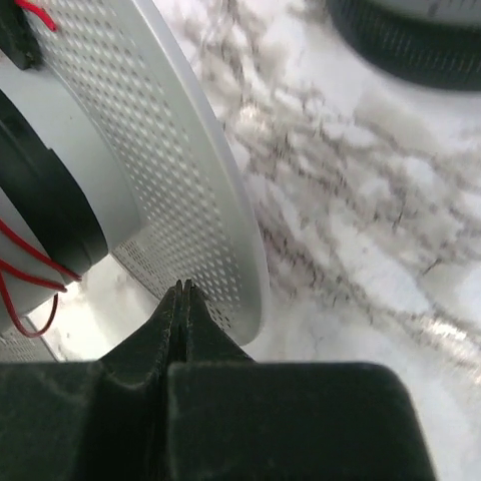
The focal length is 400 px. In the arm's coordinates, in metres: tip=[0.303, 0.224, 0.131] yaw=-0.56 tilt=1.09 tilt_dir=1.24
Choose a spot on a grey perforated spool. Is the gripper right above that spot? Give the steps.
Grey perforated spool: pixel (114, 52)
Where the gripper would land: (267, 300)
Gap right in the picture ≈ 0.020 m (measured parallel to the ground, though from here the point appears left of the landing spot)
Gap up in the picture ≈ 0.048 m
Picture right, in the arm's axes = (cos(yaw), sin(yaw)) = (cos(-0.56), sin(-0.56)) = (0.847, -0.531)
Picture up, in the arm's axes = (-sin(yaw), cos(yaw)) = (0.531, 0.847)
Move = gap right × picture right + gap up × picture up = 0.020 × (0.847, -0.531) + 0.048 × (0.531, 0.847) = (0.042, 0.030) m
Target = tip + move = (0.303, 0.224) + (0.042, 0.030) = (0.345, 0.254) m
Length of the move = √(0.042² + 0.030²) = 0.052 m
Lined up (within 0.02 m)? 0.052 ≥ 0.02, so no
